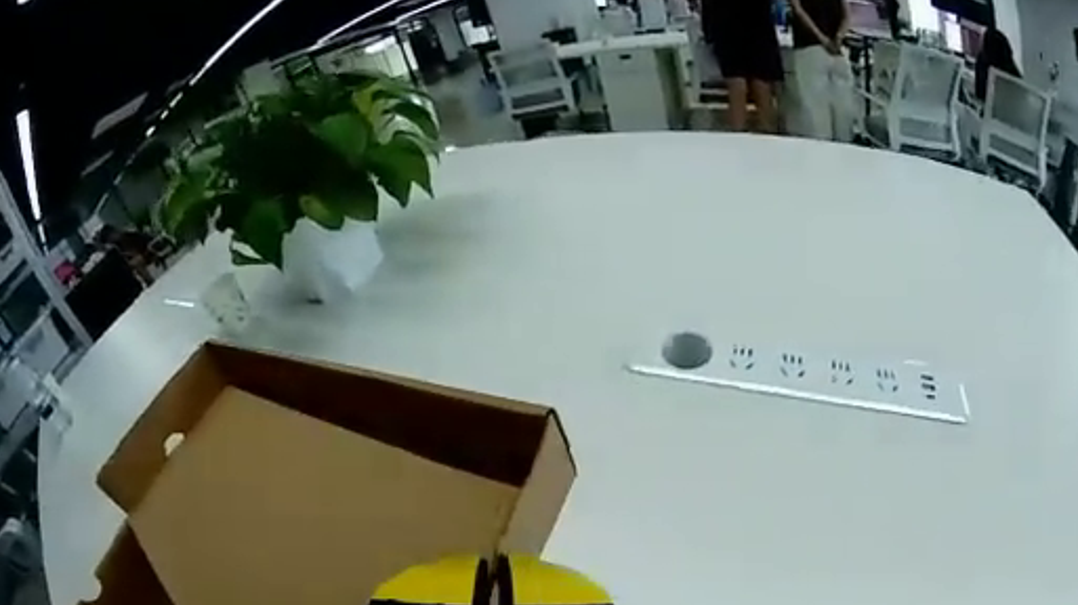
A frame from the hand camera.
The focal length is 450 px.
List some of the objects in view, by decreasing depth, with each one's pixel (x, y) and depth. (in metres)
1. white office chair: [618, 19]; 3.792 m
2. white office chair: [532, 82]; 2.681 m
3. white desk: [658, 40]; 2.230 m
4. green potted plant: [293, 179]; 0.437 m
5. white power strip: [807, 372]; 0.275 m

